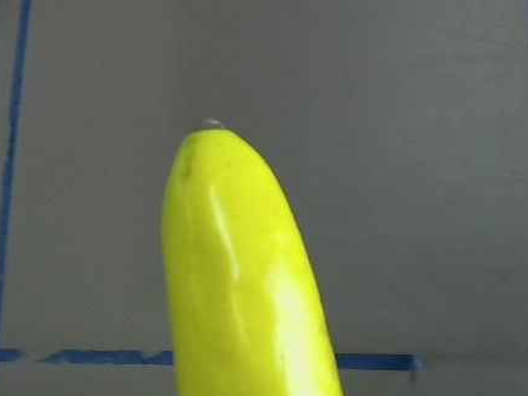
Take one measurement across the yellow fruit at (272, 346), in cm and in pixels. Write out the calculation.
Real size: about 3.7 cm
Edge pixels: (174, 356), (329, 341)
Apparent size = sqrt((329 - 174)^2 + (356 - 341)^2) = 156 px
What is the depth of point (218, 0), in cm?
44.4
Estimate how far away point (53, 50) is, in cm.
47.8
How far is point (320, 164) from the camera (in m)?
0.392
